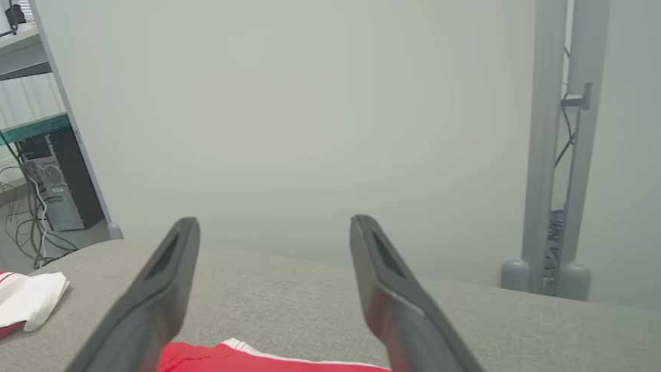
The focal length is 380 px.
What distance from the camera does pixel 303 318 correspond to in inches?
13.26

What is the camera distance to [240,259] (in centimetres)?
47.7

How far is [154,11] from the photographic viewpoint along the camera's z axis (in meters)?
0.678

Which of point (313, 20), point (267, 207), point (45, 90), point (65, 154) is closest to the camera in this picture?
point (313, 20)

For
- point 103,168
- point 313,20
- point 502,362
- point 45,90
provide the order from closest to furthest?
point 502,362
point 313,20
point 103,168
point 45,90

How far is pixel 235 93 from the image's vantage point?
69.0cm

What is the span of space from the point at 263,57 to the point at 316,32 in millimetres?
106

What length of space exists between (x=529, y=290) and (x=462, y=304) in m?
0.346

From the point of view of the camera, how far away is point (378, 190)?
666 millimetres

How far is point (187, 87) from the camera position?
720 millimetres

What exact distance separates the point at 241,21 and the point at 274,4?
0.068 m

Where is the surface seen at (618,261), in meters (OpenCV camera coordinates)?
(0.403, 0.107, 0.584)

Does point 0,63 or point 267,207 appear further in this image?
point 0,63

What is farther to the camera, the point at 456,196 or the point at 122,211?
the point at 122,211

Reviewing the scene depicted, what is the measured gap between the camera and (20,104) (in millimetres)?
2270

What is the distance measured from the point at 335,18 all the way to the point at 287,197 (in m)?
0.330

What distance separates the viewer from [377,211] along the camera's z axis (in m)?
0.677

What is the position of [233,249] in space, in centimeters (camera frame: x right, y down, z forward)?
(-22.5, 14.6, 84.1)

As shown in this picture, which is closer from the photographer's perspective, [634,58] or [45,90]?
[634,58]

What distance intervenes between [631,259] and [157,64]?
857 millimetres

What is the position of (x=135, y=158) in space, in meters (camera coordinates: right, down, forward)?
(-0.469, -0.067, 0.848)

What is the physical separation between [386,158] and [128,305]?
1.931 ft

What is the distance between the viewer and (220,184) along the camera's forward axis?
0.784 m
